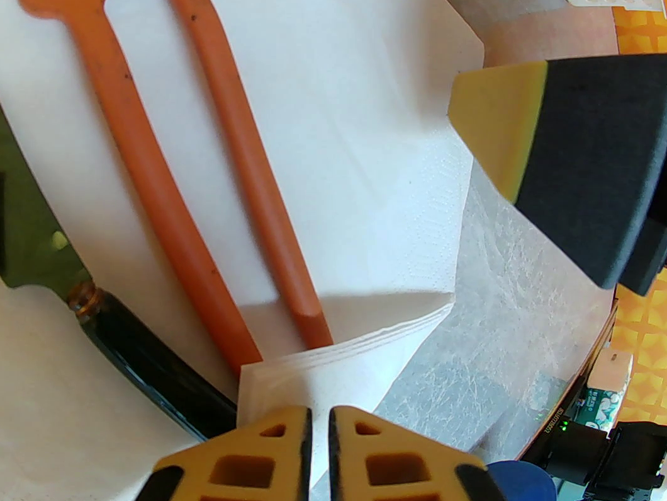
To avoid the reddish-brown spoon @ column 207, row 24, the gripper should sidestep right.
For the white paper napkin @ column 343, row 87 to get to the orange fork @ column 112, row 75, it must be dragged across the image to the left.
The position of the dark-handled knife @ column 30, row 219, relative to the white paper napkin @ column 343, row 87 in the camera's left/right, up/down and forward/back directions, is 6 centimetres left, 3 centimetres down and 5 centimetres back.
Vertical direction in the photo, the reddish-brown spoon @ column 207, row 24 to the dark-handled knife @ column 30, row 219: down.
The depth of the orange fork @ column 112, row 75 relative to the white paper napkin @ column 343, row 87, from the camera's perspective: closer.
